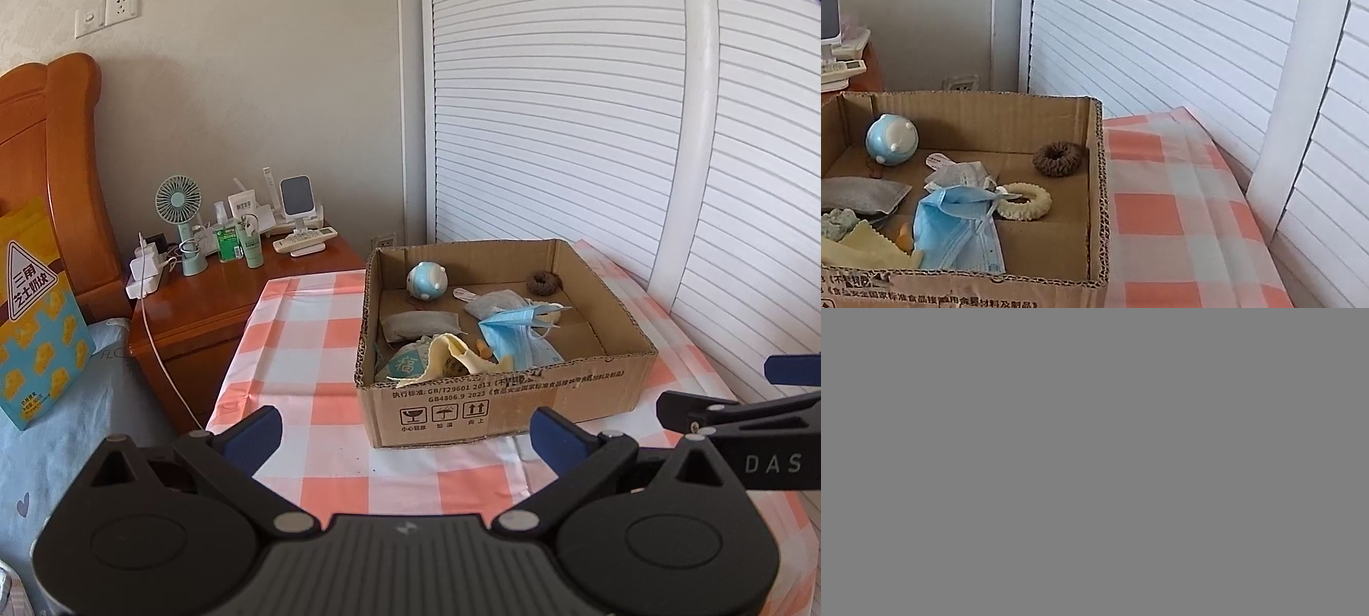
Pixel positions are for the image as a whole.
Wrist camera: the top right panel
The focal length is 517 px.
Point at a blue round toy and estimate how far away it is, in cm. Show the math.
Pixel: (893, 140)
Edges: (873, 159), (911, 121)
Size in pixels = sqrt((911 - 873)**2 + (159 - 121)**2) = 54 px
True size ~ 4.7 cm
Depth = focal length * true size / size in pixels = 517 * 4.7 / 54 = 45.0 cm
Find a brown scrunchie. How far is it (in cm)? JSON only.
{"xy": [1057, 159], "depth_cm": 44.5}
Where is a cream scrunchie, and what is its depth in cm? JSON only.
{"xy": [1025, 201], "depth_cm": 42.4}
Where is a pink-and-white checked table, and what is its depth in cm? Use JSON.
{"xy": [1177, 247], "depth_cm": 39.9}
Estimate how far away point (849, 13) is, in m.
0.925
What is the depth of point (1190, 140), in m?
0.537
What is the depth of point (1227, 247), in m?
0.398
